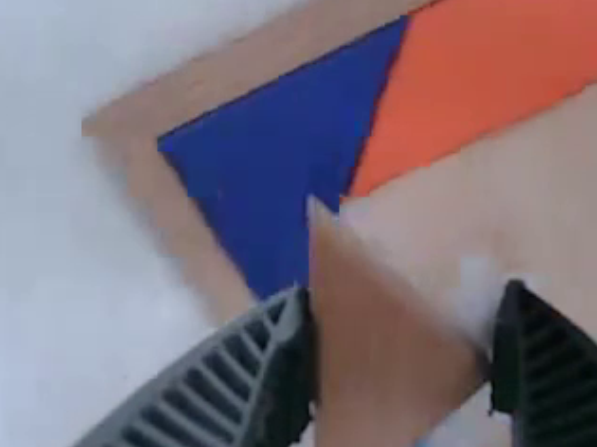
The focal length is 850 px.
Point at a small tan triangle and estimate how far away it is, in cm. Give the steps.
Position in the image: (397, 370)
Edges: (320, 363), (481, 358)
Size in pixels = sqrt((481 - 320)**2 + (363 - 358)**2) = 161 px
Actual size ~ 2.4 cm
Depth = focal length * actual size / size in pixels = 850 * 2.4 / 161 = 12.7 cm
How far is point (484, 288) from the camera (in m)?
0.17
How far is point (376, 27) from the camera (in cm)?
14.5
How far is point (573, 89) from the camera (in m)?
0.15
